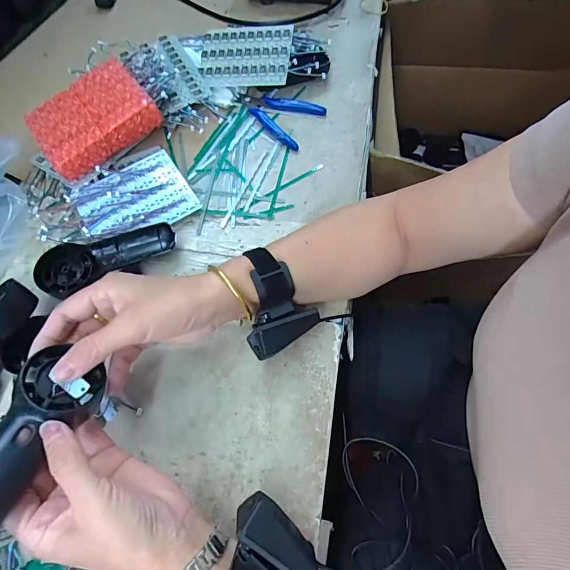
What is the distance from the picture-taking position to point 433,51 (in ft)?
2.46

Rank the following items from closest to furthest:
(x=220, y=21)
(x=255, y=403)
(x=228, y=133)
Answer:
(x=255, y=403)
(x=228, y=133)
(x=220, y=21)

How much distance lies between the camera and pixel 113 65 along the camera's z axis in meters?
0.47

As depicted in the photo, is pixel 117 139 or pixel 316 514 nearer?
pixel 316 514

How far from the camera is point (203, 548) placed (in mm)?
261

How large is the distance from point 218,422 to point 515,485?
0.807 feet

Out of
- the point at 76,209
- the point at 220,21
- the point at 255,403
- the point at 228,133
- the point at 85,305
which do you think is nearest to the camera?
the point at 85,305

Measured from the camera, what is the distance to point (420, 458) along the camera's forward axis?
43.5 centimetres

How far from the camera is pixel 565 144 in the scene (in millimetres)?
242

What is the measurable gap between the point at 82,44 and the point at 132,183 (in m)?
0.37

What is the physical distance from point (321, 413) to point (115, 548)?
0.20 m

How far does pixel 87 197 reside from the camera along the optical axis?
0.45 metres

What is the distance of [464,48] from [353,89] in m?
0.40

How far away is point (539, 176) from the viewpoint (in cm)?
25.4

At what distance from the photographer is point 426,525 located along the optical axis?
394mm

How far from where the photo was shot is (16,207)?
1.340 ft

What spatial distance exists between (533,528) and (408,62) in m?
0.85

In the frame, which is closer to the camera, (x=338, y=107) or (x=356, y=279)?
(x=356, y=279)

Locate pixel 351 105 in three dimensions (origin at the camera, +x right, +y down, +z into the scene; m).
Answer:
(0.093, -0.250, 0.516)

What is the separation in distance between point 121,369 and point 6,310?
0.14 metres

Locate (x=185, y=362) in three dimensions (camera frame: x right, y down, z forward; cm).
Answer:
(-10.2, 7.9, 38.2)

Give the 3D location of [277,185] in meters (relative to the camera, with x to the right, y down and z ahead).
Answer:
(-0.009, -0.125, 0.469)

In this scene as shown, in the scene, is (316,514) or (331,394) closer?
(316,514)
